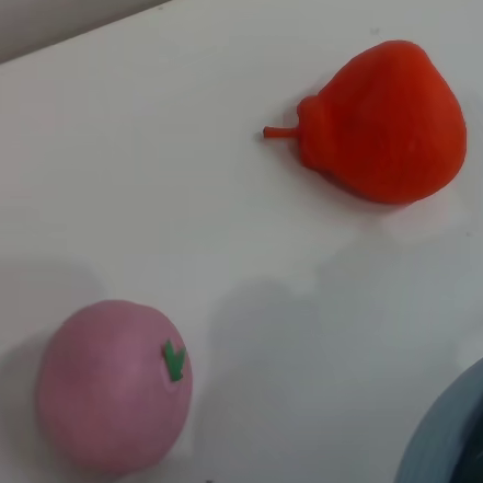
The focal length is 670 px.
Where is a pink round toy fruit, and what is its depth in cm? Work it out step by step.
Position in the image: (115, 376)
Edge pixels: (97, 470), (132, 303)
Size in the image = √((132 − 97)² + (470 − 303)²) = 171 px
Physical size ≈ 6.0 cm
Depth = focal length × physical size / size in the image = 670 × 6.0 / 171 = 23.5 cm
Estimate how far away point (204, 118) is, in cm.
35.8
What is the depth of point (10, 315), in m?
0.282
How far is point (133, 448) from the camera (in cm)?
23.4
